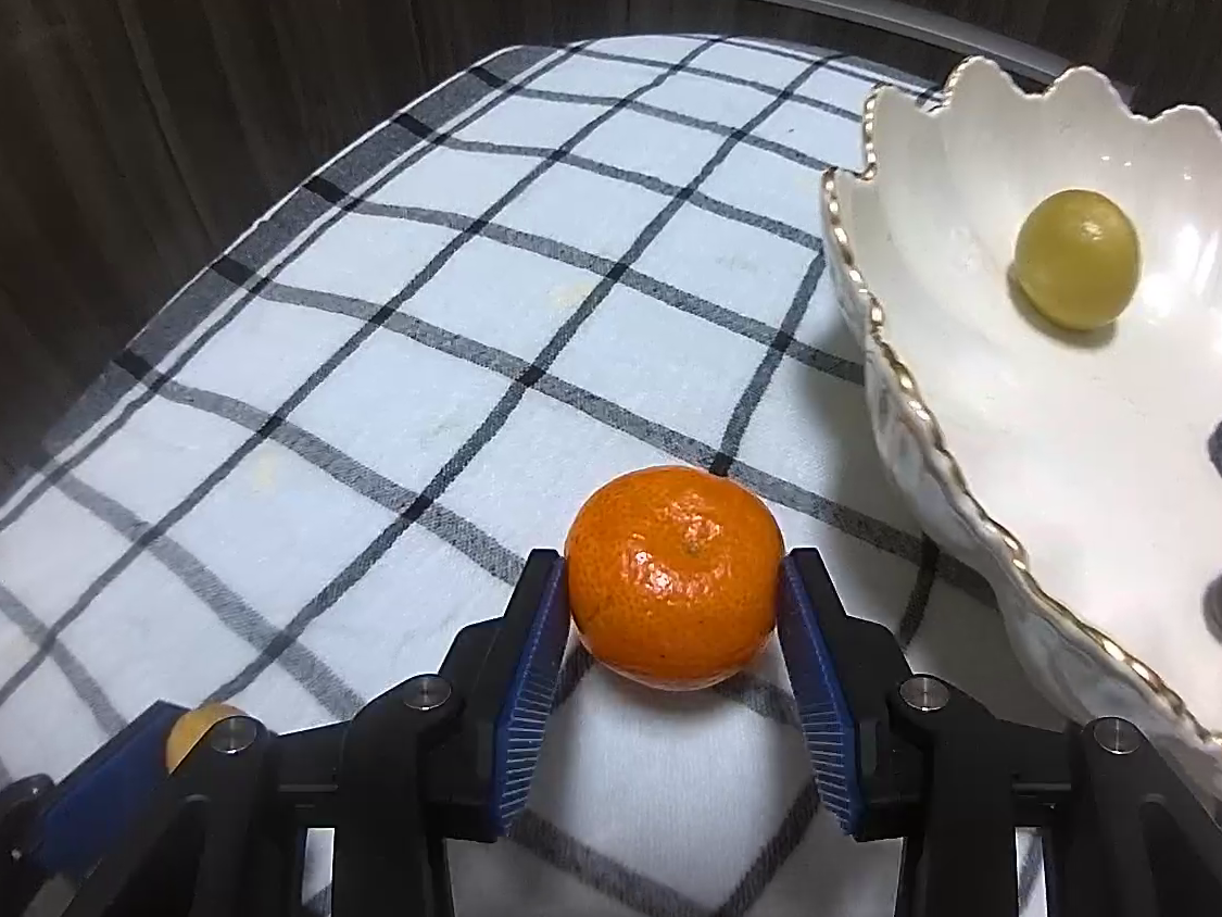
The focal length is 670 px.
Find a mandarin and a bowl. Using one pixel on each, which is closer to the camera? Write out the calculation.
Mandarin: pixel (671, 551), depth ≈ 11.3 cm
Bowl: pixel (1052, 453), depth ≈ 17.9 cm
Depths: 11.3 < 17.9
Closer to the camera: mandarin
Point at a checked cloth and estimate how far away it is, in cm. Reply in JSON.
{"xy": [556, 277], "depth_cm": 22.4}
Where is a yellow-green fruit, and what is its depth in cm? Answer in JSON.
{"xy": [1075, 258], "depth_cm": 18.8}
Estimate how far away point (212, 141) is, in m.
0.64
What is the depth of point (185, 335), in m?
0.20
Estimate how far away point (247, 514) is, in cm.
16.2
